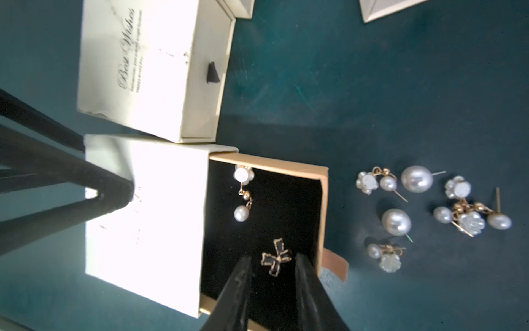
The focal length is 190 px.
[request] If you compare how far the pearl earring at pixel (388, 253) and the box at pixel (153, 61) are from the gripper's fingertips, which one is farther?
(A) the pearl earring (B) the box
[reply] (B) the box
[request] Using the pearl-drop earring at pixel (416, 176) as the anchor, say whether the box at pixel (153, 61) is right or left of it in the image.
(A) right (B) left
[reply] (B) left
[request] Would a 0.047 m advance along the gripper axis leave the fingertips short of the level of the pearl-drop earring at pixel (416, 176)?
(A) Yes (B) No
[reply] (B) No
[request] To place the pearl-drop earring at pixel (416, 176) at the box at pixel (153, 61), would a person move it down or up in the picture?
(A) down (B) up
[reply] (B) up
